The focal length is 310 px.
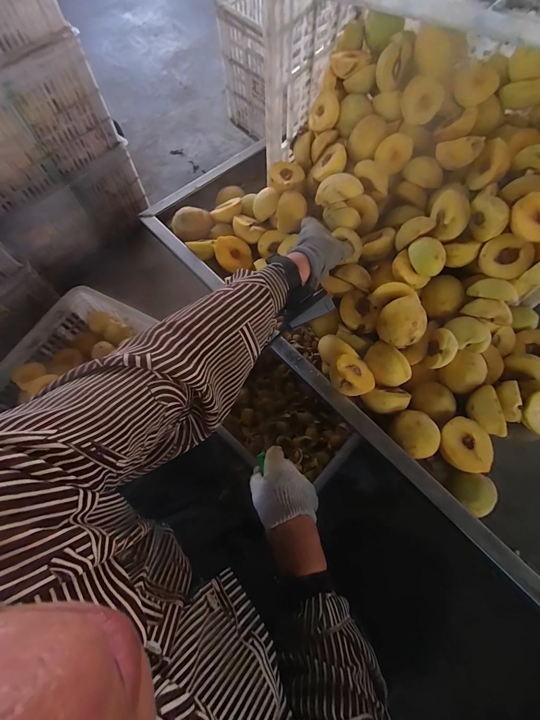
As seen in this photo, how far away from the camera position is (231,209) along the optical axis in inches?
25.37

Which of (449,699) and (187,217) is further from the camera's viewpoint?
(449,699)

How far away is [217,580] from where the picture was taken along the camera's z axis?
1.058 ft

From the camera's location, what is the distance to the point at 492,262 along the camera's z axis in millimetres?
472

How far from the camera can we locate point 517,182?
47.9 centimetres

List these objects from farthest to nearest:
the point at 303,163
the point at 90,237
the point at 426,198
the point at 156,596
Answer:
1. the point at 90,237
2. the point at 303,163
3. the point at 426,198
4. the point at 156,596

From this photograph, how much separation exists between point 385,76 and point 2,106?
2.847 feet

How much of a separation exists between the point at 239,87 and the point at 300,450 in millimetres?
1034

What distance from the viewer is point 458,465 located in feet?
1.45

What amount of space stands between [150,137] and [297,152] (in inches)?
48.99

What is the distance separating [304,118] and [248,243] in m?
0.25

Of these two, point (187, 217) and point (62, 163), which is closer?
point (187, 217)

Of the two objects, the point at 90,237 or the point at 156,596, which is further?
the point at 90,237

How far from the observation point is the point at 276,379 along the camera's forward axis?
0.82 metres

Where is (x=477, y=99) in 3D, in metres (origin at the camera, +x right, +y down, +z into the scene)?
(0.328, -0.412, 0.493)

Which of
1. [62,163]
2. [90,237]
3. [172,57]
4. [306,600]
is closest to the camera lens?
[306,600]

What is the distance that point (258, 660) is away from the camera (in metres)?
0.27

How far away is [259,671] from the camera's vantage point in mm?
266

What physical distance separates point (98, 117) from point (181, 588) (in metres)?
1.22

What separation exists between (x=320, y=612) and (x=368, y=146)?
0.68m

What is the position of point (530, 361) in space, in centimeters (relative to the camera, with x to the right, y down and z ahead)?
(41.1, 0.2, 49.1)

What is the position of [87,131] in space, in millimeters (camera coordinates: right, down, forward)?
(-545, -684, 933)

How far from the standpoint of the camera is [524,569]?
0.39m
